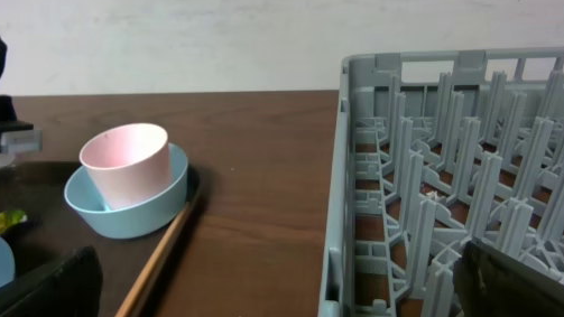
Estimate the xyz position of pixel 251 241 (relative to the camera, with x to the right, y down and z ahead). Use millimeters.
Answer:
(-28, 76, 336)

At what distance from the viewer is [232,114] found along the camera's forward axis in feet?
1.844

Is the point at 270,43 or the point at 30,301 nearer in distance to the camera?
the point at 30,301

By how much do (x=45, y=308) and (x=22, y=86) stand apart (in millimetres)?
830

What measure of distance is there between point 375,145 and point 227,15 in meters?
0.326

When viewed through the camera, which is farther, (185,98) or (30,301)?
(185,98)

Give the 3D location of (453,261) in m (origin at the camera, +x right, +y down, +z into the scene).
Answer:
(0.127, 0.076, 0.275)

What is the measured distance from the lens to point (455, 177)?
33.7 cm

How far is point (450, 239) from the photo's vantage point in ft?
0.973

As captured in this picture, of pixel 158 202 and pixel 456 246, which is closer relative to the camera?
pixel 456 246

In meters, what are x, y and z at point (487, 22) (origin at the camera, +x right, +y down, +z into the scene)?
(0.293, -0.194, 0.515)

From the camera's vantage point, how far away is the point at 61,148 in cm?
51.7

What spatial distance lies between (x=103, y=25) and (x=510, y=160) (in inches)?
25.42

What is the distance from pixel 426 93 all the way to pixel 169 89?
1.463 ft

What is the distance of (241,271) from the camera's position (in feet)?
1.010

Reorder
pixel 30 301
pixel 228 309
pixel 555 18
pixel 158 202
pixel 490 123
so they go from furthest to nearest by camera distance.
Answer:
pixel 555 18
pixel 490 123
pixel 158 202
pixel 228 309
pixel 30 301

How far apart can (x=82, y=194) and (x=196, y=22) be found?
0.361 meters

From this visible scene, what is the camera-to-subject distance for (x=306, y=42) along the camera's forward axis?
57.6cm

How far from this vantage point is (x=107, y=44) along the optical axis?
63.9 cm

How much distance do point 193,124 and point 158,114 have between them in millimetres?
80

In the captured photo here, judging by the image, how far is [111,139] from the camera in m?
0.338

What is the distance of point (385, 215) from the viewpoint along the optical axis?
1.061ft

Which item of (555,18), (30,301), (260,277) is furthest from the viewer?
(555,18)
